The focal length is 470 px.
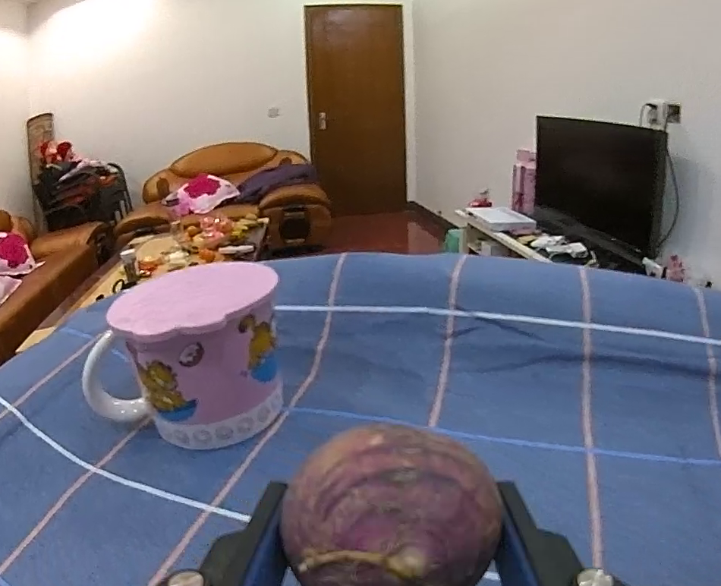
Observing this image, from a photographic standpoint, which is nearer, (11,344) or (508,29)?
(11,344)

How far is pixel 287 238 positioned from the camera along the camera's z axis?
10.741ft

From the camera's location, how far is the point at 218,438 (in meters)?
0.25

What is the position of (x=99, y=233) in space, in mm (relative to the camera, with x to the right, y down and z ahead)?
(-1906, -508, 3015)

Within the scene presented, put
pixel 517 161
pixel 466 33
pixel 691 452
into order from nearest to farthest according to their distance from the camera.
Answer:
pixel 691 452 < pixel 517 161 < pixel 466 33

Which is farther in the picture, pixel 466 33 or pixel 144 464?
pixel 466 33

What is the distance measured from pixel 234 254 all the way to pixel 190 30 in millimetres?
3055

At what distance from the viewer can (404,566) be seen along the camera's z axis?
0.07 meters

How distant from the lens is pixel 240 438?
25.3 cm

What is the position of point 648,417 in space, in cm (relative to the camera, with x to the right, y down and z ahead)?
(17.6, 7.0, 23.7)

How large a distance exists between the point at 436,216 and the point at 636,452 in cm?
386.2

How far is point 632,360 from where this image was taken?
0.850 ft

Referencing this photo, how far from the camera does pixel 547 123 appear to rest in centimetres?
186.1

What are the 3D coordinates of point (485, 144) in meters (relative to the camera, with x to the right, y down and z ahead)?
(0.794, -0.999, 2.879)

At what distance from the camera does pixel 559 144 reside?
5.916 ft

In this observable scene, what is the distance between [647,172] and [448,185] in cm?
236.4

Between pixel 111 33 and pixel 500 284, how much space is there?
462.7 centimetres

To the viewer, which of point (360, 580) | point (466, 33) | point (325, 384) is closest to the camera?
point (360, 580)

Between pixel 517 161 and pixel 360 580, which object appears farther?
pixel 517 161

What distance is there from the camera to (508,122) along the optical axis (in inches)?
100.78

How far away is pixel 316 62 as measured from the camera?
12.929 ft

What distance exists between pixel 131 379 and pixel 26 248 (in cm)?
302.1

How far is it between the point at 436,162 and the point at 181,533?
388.8 centimetres
